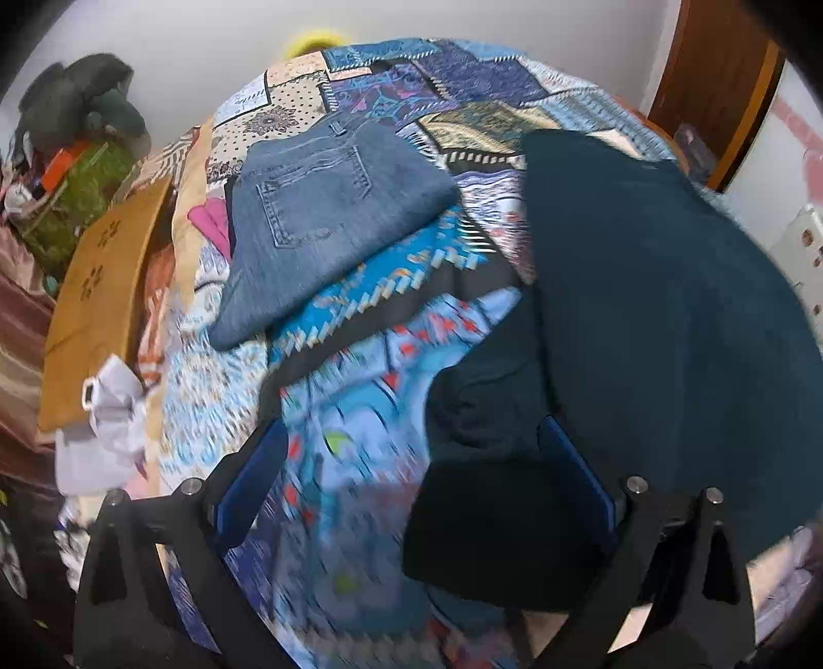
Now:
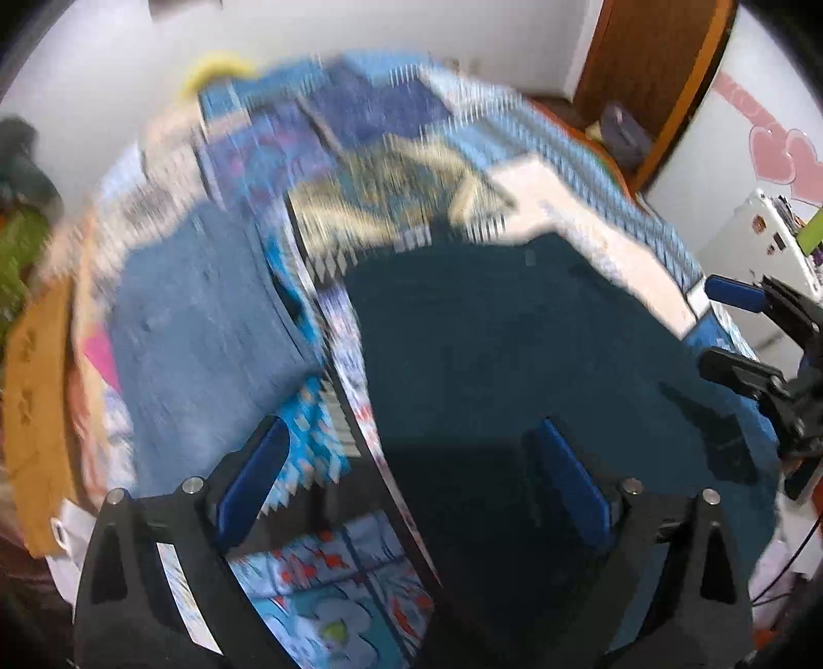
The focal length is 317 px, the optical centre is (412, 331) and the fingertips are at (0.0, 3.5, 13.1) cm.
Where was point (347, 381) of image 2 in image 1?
[478, 220]
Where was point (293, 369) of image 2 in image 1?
[449, 187]
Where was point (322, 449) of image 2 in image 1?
[462, 247]
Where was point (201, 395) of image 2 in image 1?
[334, 220]
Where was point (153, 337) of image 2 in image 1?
[282, 191]
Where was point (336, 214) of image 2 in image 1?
[463, 131]
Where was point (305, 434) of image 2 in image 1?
[448, 236]
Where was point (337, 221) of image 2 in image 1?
[465, 134]
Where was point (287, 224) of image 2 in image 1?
[419, 133]
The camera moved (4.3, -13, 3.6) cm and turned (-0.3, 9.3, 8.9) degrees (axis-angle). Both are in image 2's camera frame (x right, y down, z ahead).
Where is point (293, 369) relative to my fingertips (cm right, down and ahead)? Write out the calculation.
Same point in image 1: (449, 187)
Lens distortion: too large to triangulate
Estimated depth ≈ 17.9 cm
Right of the camera ≈ -7.1 cm
Down from the camera ≈ 2.2 cm
From the fingertips = (right, down, depth) - fingertips = (-7.1, 2.2, 17.9) - (0.0, 3.5, 13.1) = (-7.1, -1.3, 4.8) cm
Between the fingers? no
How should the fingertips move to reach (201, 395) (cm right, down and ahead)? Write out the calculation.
Same point in image 1: (334, 220)
Lens distortion: too large to triangulate
Estimated depth ≈ 20.2 cm
Right of the camera ≈ -16.4 cm
Down from the camera ≈ 4.9 cm
From the fingertips = (right, down, depth) - fingertips = (-16.4, 4.9, 20.2) - (0.0, 3.5, 13.1) = (-16.4, 1.4, 7.1) cm
Between the fingers? no
